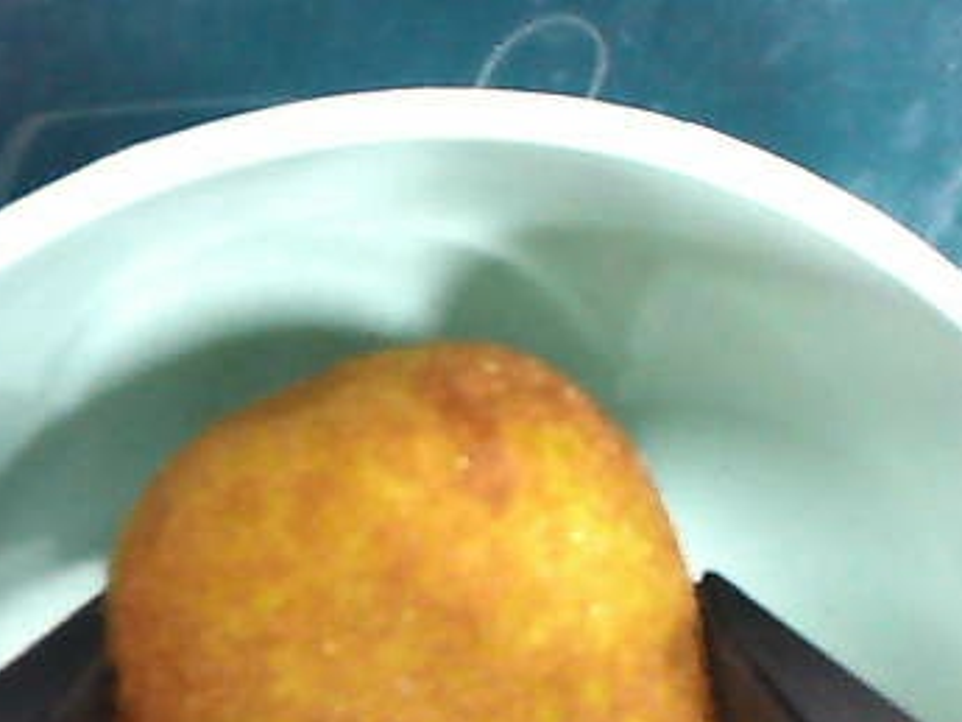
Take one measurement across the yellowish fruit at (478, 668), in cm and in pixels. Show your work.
True span ≈ 4.8 cm
Edge pixels: (119, 706), (701, 646)
Apparent span = √((701 - 119)² + (706 - 646)²) = 585 px
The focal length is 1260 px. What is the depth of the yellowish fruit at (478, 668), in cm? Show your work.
Distance from the camera = focal length × true span / apparent span = 1260 × 4.8 / 585 = 10.3 cm
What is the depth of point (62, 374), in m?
0.126
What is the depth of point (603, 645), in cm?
9.8
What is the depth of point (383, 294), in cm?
13.7
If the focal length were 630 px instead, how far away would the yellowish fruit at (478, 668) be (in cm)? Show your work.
Distance from the camera = focal length × true span / apparent span = 630 × 4.8 / 585 = 5.2 cm
